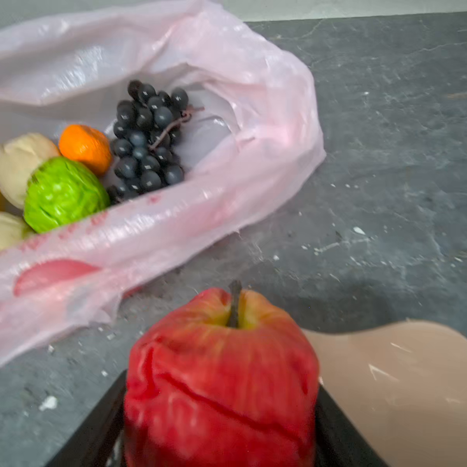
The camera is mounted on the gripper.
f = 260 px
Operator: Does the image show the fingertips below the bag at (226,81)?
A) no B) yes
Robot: B
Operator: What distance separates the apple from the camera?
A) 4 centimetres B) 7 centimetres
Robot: B
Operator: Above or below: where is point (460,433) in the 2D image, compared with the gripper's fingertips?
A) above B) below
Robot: B
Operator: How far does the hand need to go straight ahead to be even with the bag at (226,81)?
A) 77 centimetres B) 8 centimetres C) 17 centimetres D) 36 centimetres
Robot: C
